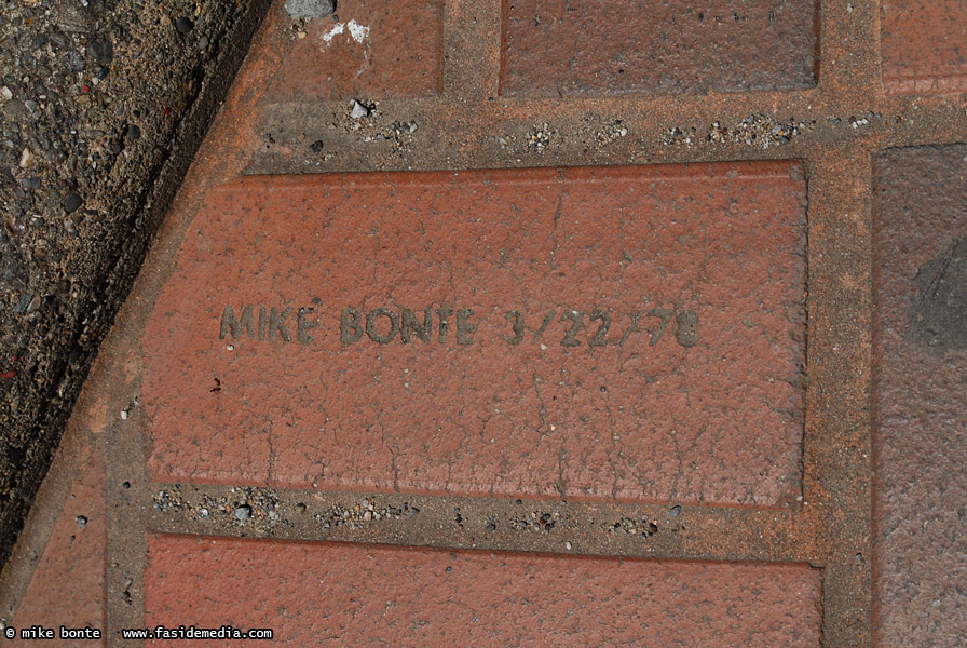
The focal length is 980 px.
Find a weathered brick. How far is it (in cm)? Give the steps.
Position in the image: (505, 378)
Opposite edges: (144, 346), (802, 324)
Size in pixels = sqrt((802 - 144)^2 + (346 - 324)^2) = 658 px
True size: about 19.3 cm
Depth = focal length * true size / size in pixels = 980 * 19.3 / 658 = 28.7 cm
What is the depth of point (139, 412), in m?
0.306
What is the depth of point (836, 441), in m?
0.278
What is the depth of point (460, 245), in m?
0.291
